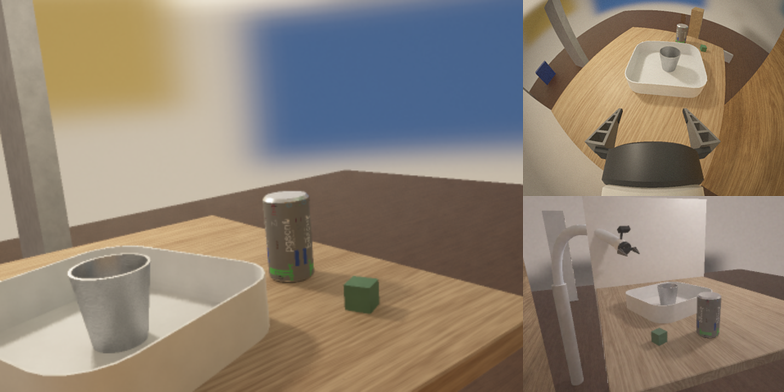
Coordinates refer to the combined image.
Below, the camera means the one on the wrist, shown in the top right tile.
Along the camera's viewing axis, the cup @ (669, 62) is 37.2 cm out.
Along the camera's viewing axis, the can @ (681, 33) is 48.2 cm out.
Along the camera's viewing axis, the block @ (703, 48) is 49.6 cm out.
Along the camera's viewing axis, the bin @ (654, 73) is 43.2 cm out.
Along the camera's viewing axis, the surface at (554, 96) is 138.6 cm out.
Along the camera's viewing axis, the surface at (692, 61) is 46.6 cm out.
